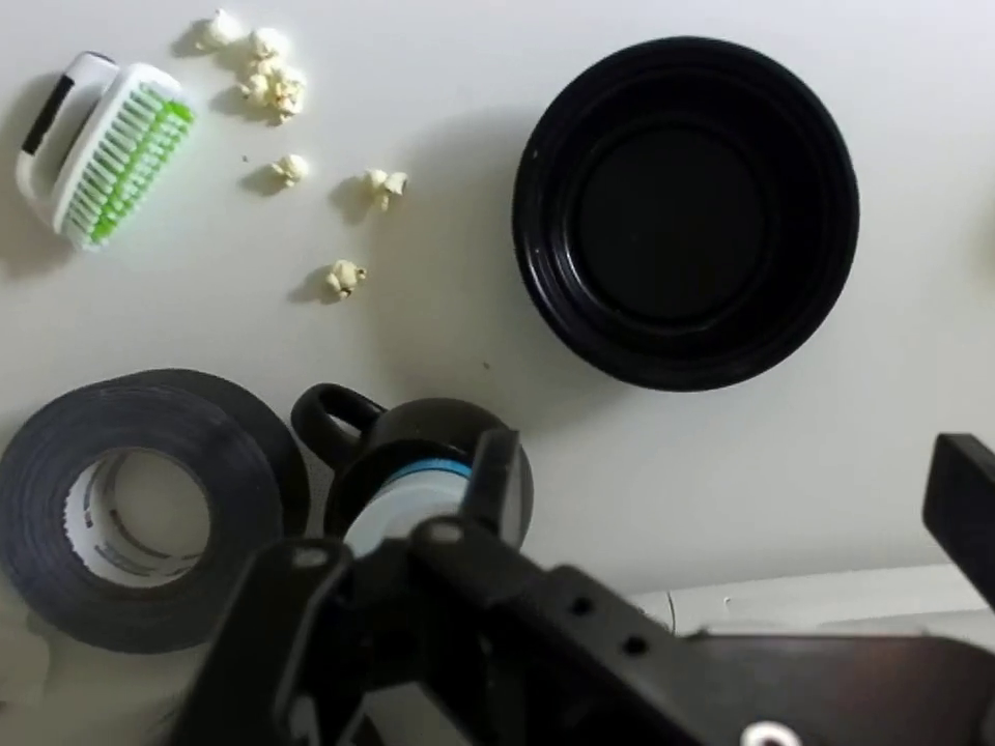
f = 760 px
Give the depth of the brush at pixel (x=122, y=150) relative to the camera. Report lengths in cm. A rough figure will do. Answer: 40 cm
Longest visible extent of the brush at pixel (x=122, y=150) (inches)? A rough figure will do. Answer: 4 in
